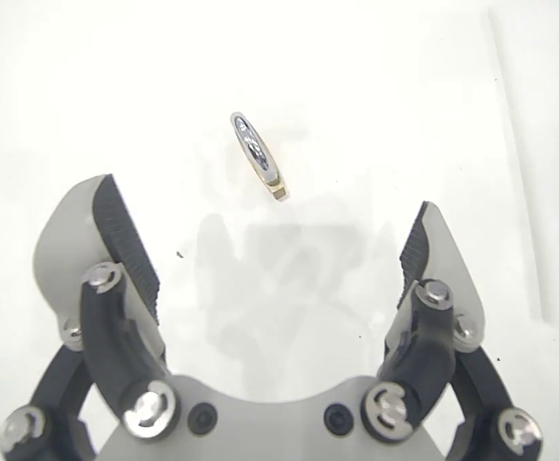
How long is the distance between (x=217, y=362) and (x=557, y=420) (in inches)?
7.98

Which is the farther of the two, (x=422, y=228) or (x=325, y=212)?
(x=325, y=212)

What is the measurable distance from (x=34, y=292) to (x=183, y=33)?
198 millimetres

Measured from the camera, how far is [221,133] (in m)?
0.20

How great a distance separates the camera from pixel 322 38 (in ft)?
0.65

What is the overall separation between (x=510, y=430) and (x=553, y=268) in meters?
0.16

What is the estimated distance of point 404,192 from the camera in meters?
0.19

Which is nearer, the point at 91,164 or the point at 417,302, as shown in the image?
the point at 417,302

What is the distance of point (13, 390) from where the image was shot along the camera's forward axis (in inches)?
8.30

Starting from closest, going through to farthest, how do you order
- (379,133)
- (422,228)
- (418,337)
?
(418,337) < (422,228) < (379,133)

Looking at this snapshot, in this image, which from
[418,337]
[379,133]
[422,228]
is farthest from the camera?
[379,133]

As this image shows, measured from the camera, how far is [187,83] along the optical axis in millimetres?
203

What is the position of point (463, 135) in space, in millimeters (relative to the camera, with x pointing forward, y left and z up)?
(190, -112, 57)

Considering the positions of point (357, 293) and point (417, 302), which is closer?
point (417, 302)

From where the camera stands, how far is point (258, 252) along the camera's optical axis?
200mm

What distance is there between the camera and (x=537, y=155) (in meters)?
0.19

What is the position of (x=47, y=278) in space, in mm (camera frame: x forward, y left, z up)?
(80, 58, -12)

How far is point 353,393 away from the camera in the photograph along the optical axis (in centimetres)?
6.6

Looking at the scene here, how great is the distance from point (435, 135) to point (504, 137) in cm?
4.2

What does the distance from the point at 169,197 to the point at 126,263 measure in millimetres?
123

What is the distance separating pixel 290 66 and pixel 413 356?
18.2 cm

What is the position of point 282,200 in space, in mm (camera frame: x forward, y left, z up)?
(199, -2, 19)

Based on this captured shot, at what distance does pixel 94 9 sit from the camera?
0.21 meters
